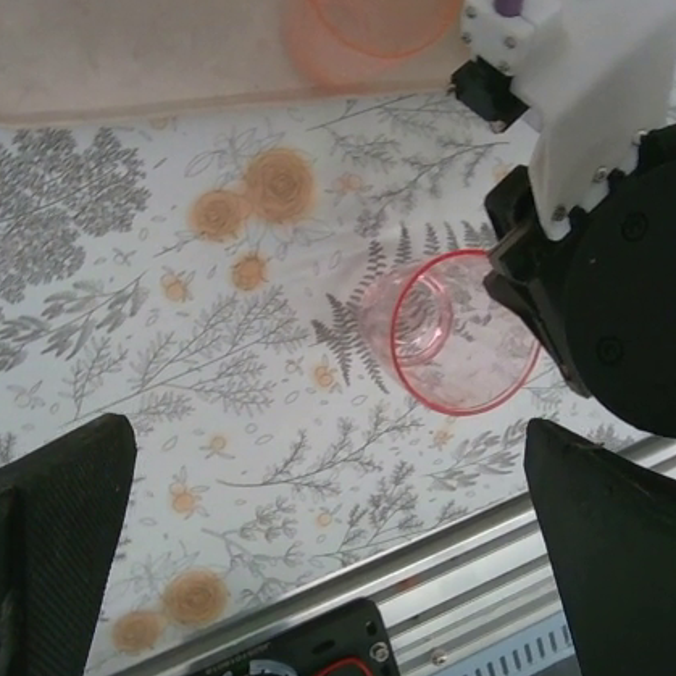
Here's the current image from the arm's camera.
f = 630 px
<question>How far forward must the end effector still travel before its fingertips come level with the pale pink tray near (42,42)? Roughly is fine.</question>
<answer>262 millimeters.</answer>
<question>Is the pale pink tray near (42,42) located on the left relative to the gripper in this image? Return a boolean.</question>
<answer>True</answer>
